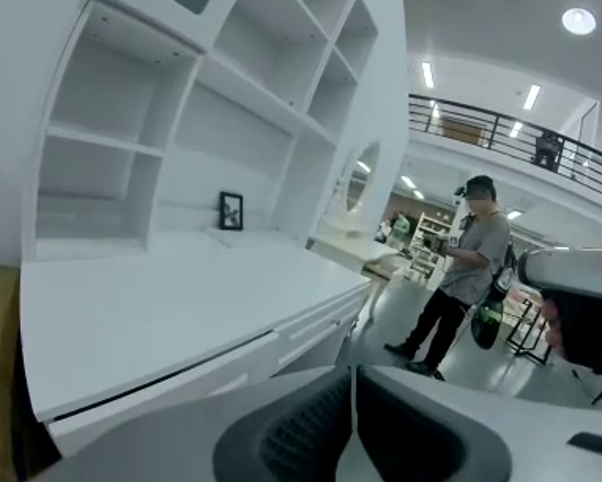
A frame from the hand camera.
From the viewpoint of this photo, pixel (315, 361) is 117.1 cm away.
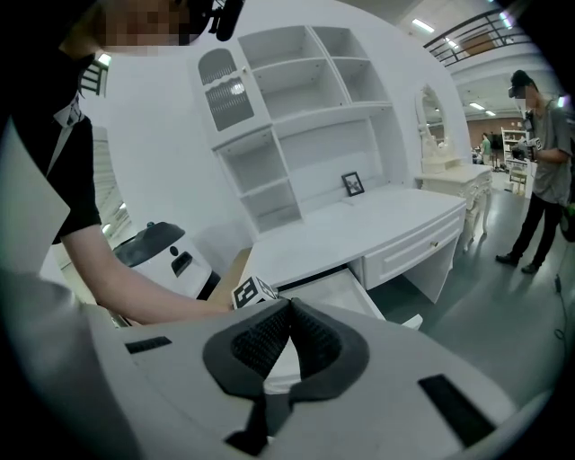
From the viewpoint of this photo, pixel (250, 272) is 47.0 cm away.
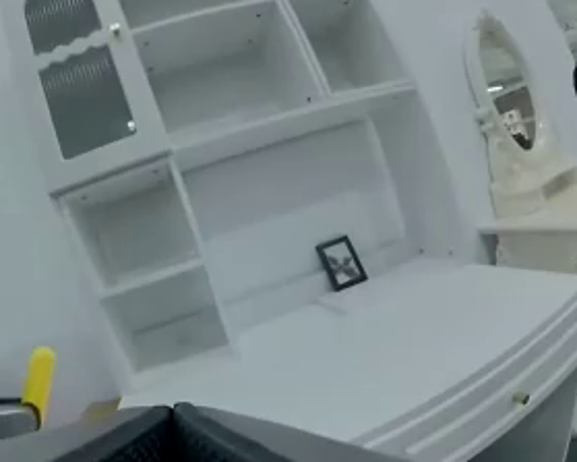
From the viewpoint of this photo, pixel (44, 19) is 54.6 cm away.
